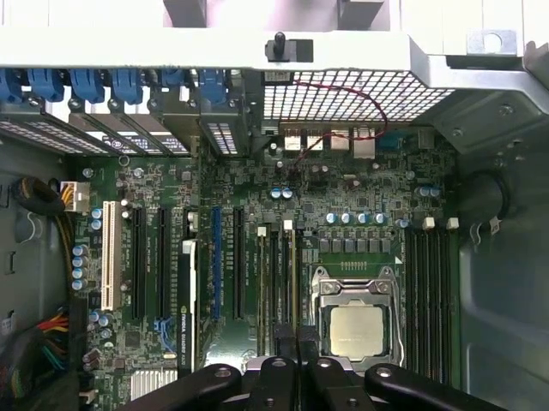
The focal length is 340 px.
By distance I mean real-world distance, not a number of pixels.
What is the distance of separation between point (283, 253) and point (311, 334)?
5.36 inches

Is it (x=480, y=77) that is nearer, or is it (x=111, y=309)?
(x=480, y=77)

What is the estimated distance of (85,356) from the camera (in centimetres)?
26.3

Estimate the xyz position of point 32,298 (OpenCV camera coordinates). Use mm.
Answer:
(-171, 62, 238)

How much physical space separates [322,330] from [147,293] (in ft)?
0.483

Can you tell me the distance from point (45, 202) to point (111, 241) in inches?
2.16

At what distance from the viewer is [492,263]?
0.829 ft

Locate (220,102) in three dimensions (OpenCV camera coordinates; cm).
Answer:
(-2.7, -5.5, 17.3)

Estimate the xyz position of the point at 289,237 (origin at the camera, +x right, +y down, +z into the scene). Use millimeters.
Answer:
(14, 22, 282)

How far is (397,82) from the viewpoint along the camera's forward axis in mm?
186

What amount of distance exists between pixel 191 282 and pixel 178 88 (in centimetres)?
11.4

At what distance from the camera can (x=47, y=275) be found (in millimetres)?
254

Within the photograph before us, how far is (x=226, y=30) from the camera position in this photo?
13.7 centimetres

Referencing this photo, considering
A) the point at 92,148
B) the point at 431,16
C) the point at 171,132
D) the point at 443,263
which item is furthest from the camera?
the point at 431,16

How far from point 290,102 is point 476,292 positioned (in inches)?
8.42

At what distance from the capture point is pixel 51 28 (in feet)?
0.437

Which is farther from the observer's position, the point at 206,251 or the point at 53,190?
the point at 53,190

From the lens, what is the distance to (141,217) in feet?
0.902

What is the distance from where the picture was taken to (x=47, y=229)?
25.8cm

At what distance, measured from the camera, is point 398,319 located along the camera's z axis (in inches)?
11.19

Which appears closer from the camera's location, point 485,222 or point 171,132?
point 171,132

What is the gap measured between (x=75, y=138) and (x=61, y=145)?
3.1 centimetres

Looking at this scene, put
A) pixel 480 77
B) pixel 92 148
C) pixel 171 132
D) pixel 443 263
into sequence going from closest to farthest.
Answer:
1. pixel 480 77
2. pixel 171 132
3. pixel 92 148
4. pixel 443 263
